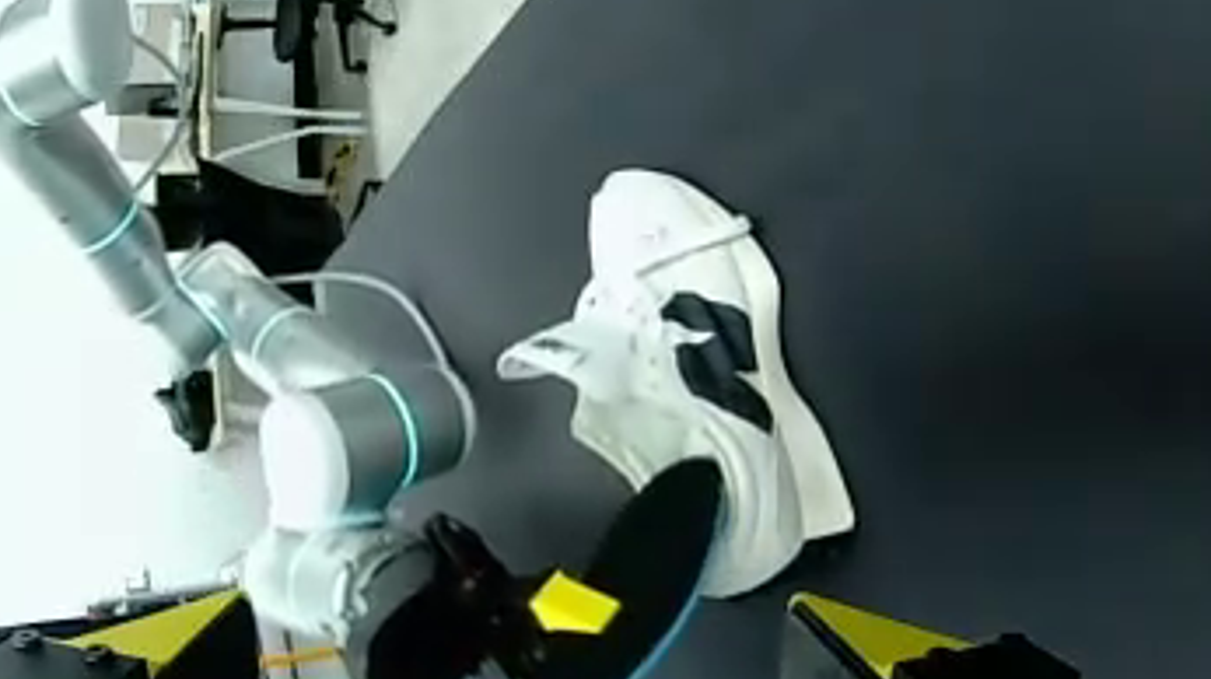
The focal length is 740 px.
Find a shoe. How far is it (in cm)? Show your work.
Location: (673, 355)
Edges: (612, 463), (778, 307)
Span in pixels = sqrt((778 - 612)**2 + (463 - 307)**2) = 228 px
Real span ~ 13.8 cm
Depth = focal length * real span / span in pixels = 740 * 13.8 / 228 = 44.8 cm
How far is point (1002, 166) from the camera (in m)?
0.308
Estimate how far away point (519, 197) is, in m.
0.702
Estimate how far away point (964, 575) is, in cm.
32.9
